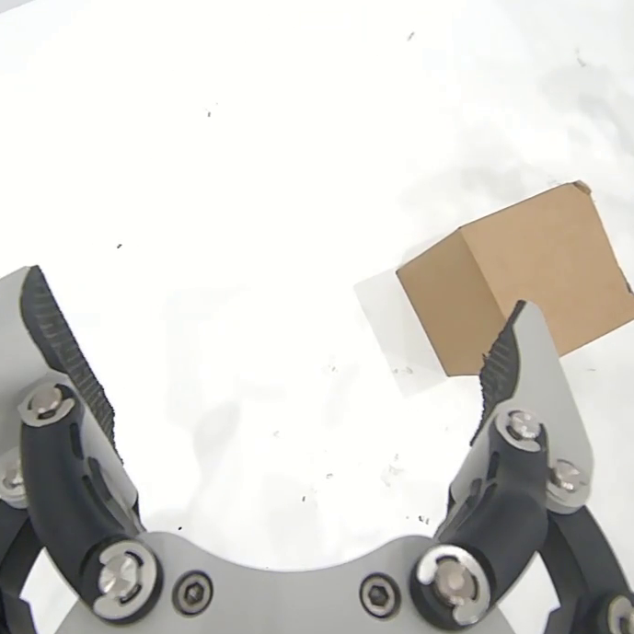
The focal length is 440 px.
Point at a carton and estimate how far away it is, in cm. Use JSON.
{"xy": [528, 279], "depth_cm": 21.7}
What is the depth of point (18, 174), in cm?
26.9
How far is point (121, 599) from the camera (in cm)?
5.3
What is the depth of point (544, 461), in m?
0.082
